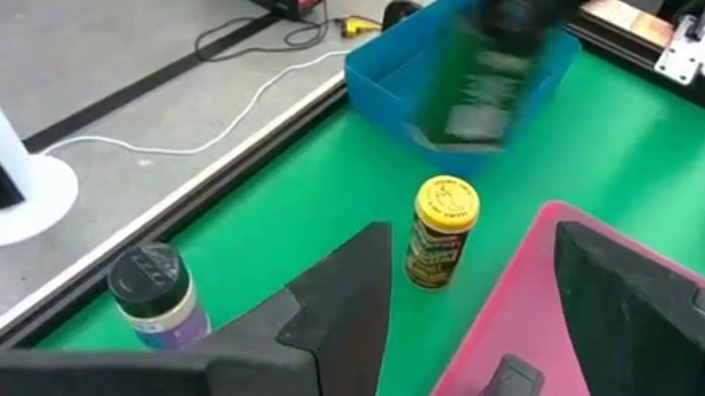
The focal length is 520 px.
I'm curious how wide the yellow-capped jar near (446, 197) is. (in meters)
0.042 meters
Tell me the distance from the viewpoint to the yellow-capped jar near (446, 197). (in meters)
It's roughly 0.413 meters from the lens.
